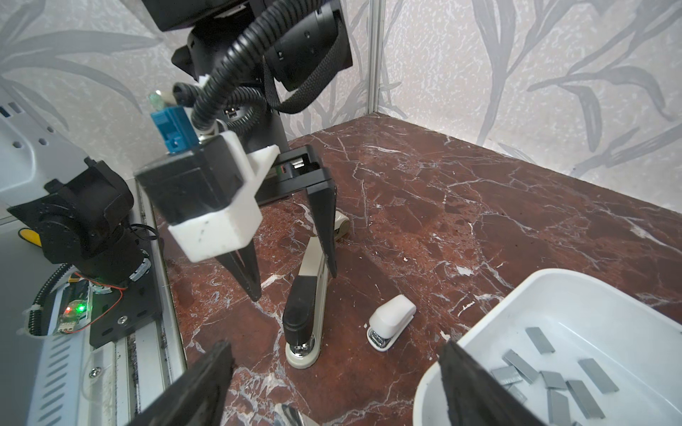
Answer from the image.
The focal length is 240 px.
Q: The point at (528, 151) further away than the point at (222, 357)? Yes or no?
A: yes
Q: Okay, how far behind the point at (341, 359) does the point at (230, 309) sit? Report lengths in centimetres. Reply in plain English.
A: Compared with the point at (341, 359), the point at (230, 309) is farther from the lens by 5.0 cm.
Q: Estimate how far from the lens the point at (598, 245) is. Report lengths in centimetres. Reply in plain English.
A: The estimated depth of the point at (598, 245) from the camera is 35.3 cm.
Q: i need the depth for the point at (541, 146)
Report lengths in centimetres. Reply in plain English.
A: The distance between the lens and the point at (541, 146) is 53.9 cm.
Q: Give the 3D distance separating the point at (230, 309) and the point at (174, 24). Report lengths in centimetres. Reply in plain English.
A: As the crow flies, the point at (230, 309) to the point at (174, 24) is 27.5 cm.
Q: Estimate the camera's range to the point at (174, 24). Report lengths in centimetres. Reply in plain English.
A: Along the camera's viewing axis, the point at (174, 24) is 15.2 cm out.
